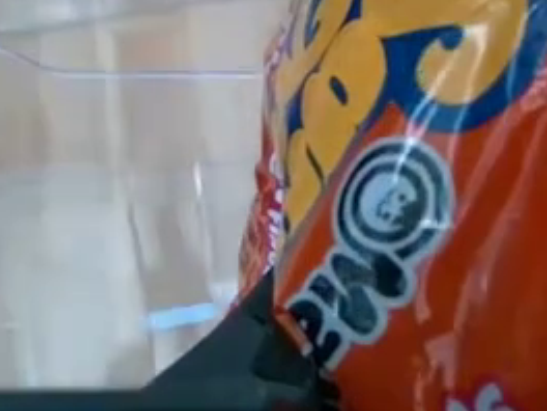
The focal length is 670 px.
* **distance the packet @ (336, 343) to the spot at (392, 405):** 0.8 cm
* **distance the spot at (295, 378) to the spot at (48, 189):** 31.8 cm
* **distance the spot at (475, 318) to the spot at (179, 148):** 33.3 cm
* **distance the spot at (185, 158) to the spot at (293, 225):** 30.5 cm
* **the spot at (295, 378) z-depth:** 6.2 cm
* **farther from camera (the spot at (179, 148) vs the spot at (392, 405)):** the spot at (179, 148)
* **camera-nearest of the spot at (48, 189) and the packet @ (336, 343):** the packet @ (336, 343)
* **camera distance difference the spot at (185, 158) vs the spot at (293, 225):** 29.9 cm
